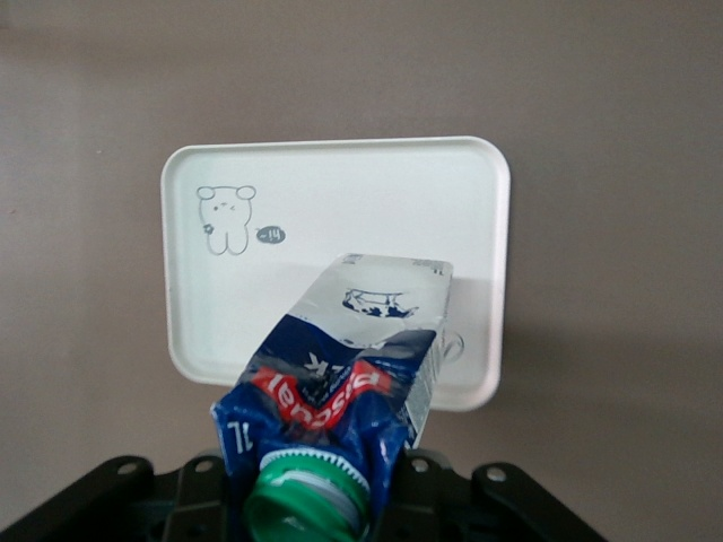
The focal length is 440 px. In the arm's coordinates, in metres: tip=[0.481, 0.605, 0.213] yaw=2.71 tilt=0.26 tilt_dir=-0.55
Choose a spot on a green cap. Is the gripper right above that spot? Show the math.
Green cap: at (308, 501)
Where the gripper would land: (415, 320)
Offset right in the picture ≈ 0.013 m (measured parallel to the ground, though from here the point appears left of the landing spot)
Offset up in the picture ≈ 0.010 m (measured parallel to the ground, though from here the point appears below the landing spot)
Picture right, in the arm's axes = (cos(yaw), sin(yaw)) = (cos(2.71), sin(2.71)) = (-0.908, 0.418)
Picture up, in the arm's axes = (-sin(yaw), cos(yaw)) = (-0.418, -0.908)
Move = offset right × picture right + offset up × picture up = 0.013 × (-0.908, 0.418) + 0.010 × (-0.418, -0.908) = (-0.016, -0.004) m
Target = tip + move = (0.481, 0.605) + (-0.016, -0.004) = (0.465, 0.601) m
Distance to move = √((-0.016)² + (-0.004)²) = 0.016 m
Lined up (within 0.02 m)? 0.016 < 0.02, so yes
